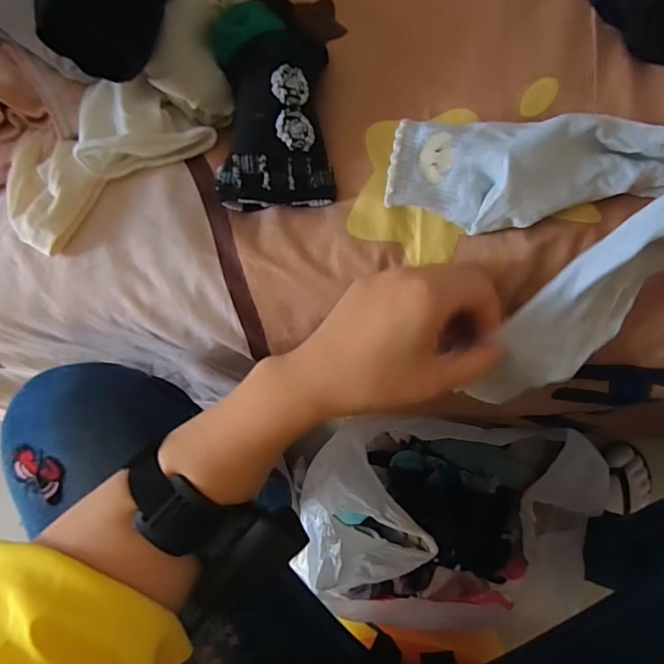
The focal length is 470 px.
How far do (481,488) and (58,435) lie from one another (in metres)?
0.491

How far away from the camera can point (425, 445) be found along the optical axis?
0.633 m

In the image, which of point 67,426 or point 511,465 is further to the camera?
point 511,465

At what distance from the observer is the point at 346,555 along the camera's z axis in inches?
18.16

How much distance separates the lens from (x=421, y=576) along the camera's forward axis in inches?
23.07

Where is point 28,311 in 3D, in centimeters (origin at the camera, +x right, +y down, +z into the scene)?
(-20.7, -1.1, 35.3)

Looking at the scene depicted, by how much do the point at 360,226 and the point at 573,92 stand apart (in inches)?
6.99

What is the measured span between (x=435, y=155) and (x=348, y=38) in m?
0.129

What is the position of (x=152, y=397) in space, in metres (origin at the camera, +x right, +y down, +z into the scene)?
(-0.127, 0.050, 0.352)

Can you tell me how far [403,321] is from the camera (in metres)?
0.247

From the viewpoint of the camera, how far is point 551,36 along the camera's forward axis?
34.2cm

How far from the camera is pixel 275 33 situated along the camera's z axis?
312mm

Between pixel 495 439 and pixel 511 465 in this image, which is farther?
pixel 511 465

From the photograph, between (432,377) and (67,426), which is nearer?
(432,377)

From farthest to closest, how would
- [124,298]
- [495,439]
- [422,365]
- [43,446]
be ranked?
[495,439]
[124,298]
[43,446]
[422,365]

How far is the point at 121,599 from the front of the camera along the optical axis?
9.65 inches

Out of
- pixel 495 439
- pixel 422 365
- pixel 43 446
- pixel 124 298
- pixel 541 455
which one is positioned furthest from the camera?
pixel 541 455

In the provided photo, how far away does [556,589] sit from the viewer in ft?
1.560

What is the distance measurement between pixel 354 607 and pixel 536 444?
333 mm

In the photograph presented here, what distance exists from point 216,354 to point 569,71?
0.325 meters

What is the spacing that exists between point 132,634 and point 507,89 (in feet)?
1.323

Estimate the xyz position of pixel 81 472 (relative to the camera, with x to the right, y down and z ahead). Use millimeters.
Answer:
(-156, 91, 307)

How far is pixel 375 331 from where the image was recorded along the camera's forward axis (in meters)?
0.248
